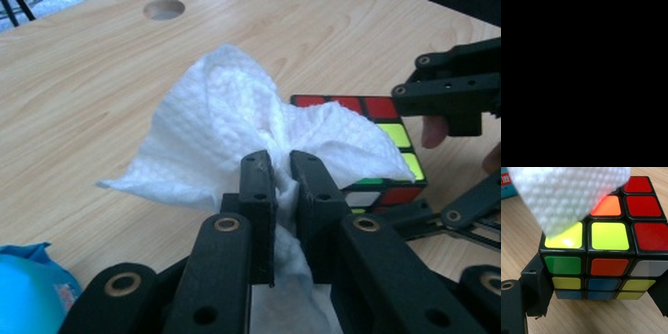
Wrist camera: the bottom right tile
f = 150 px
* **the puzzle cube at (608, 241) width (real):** 2.4 in
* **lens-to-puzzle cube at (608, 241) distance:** 2.2 in
